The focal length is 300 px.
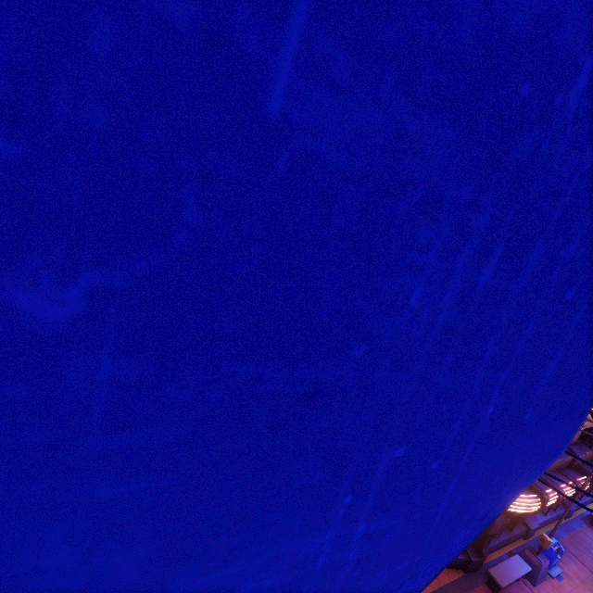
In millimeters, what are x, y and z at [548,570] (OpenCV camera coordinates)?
(11909, 12914, 13984)

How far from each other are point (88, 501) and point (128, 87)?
83 cm

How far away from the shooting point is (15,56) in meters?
0.39

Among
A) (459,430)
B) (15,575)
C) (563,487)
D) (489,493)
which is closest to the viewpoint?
(15,575)

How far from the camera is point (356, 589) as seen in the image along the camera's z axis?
143 centimetres

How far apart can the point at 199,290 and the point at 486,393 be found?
1308 millimetres

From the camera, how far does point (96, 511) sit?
68cm

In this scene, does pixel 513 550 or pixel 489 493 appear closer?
pixel 489 493

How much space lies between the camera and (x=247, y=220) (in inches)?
23.5

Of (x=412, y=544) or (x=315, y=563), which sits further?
(x=412, y=544)

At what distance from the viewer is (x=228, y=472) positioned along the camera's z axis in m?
0.81

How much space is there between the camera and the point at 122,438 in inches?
25.5

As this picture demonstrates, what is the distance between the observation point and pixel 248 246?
2.02ft

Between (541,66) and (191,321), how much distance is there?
43.1 inches

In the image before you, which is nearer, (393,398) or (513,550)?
(393,398)

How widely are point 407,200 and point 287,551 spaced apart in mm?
1245

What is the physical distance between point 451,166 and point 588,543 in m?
26.6

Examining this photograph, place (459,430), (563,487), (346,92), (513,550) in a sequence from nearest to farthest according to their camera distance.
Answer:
(346,92), (459,430), (563,487), (513,550)

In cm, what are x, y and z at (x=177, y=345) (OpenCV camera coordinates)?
(-25, 10, 63)

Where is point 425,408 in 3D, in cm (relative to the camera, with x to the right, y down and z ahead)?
(49, 42, 112)

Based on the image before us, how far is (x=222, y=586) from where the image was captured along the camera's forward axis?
3.22ft

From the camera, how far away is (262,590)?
42.9 inches

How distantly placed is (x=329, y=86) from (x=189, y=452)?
2.86 feet
